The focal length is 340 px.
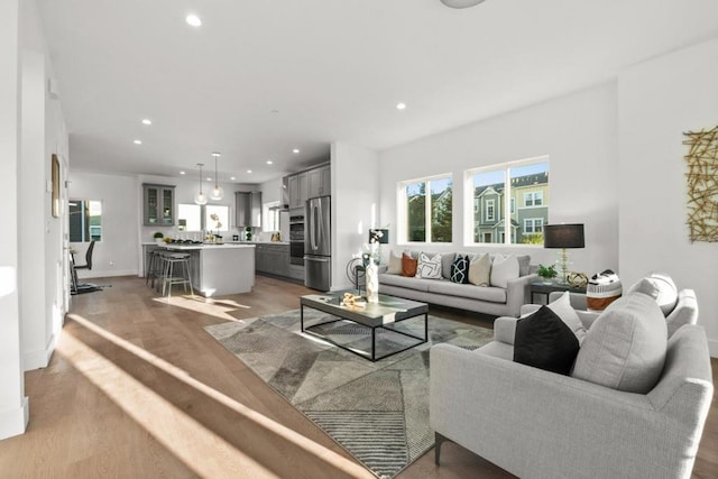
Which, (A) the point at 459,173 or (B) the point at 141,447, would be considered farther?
(A) the point at 459,173

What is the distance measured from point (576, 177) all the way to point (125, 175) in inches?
402

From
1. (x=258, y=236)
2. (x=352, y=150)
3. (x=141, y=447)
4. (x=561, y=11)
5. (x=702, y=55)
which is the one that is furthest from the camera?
(x=258, y=236)

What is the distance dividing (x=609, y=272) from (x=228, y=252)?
5.72 metres

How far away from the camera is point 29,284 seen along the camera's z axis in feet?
9.32

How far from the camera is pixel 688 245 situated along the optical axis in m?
3.19

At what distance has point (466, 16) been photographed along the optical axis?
8.77ft

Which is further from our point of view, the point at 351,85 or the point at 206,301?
the point at 206,301

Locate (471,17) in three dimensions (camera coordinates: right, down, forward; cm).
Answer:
(90, -176, 268)

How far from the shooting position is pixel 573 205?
4.25m

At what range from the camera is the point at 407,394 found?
2352 mm

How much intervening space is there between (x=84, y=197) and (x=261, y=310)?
6.85 metres

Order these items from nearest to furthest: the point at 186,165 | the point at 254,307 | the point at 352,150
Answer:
the point at 254,307 → the point at 352,150 → the point at 186,165

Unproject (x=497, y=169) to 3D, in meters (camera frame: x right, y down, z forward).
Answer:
(2.12, -1.07, 5.18)

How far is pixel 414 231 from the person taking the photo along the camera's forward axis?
648cm

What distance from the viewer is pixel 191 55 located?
126 inches

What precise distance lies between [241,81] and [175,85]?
79 centimetres

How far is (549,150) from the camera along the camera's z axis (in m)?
4.49

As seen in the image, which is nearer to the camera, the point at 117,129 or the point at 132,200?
the point at 117,129

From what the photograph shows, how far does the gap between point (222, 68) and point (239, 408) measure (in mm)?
3196

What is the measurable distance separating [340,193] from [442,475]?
5.16 metres

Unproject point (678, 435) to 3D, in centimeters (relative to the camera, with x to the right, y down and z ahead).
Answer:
(94, 58, 100)

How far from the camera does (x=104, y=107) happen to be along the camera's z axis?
450 cm
